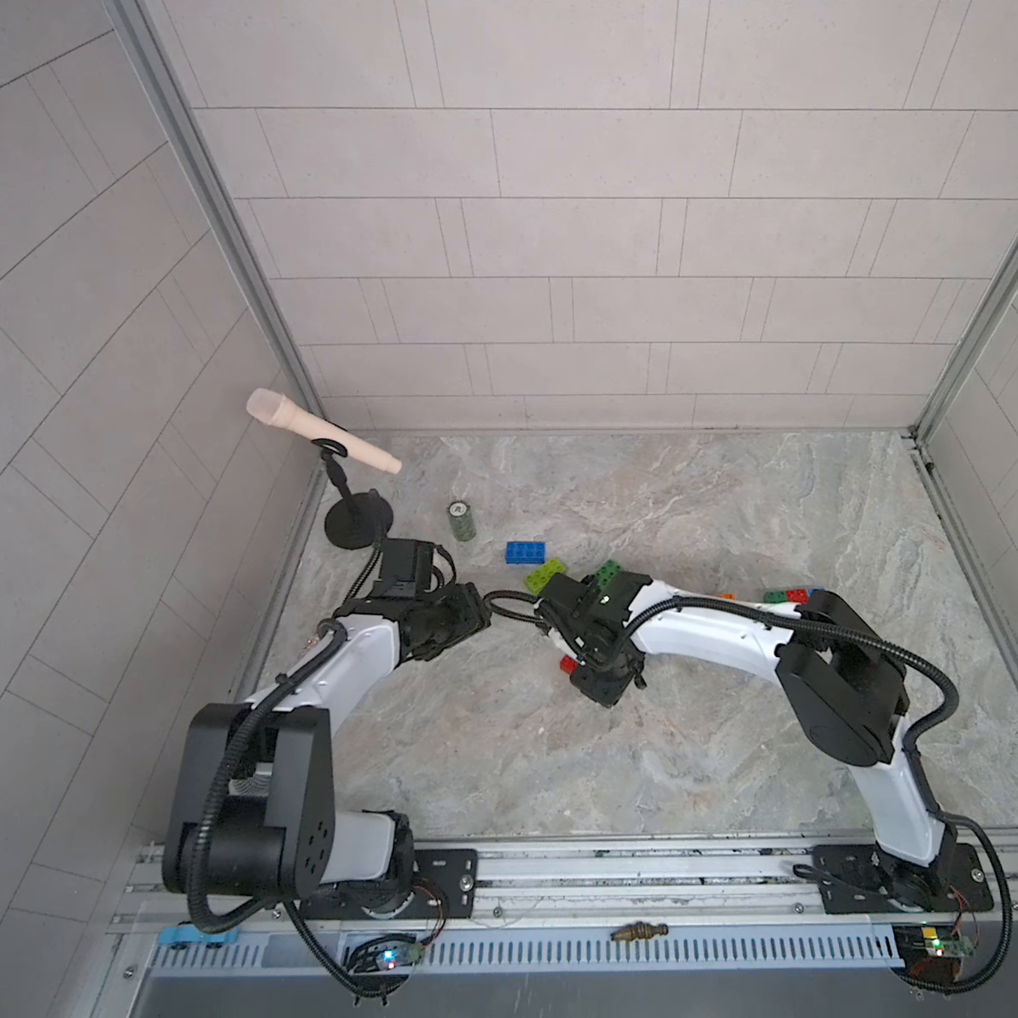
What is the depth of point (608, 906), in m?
0.726
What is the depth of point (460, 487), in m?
1.122
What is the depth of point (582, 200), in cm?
91.1
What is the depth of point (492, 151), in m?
0.858
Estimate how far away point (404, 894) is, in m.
0.666
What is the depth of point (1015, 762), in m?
0.829
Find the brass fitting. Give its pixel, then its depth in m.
(642, 931), 0.697 m
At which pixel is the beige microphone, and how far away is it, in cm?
(268, 404), 84.4 cm
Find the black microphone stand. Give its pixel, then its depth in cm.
(358, 521), 105.9 cm
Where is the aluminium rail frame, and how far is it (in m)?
(720, 906), 0.728 m
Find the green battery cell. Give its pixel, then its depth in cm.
(460, 514), 101.2 cm
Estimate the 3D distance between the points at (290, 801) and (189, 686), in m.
0.554
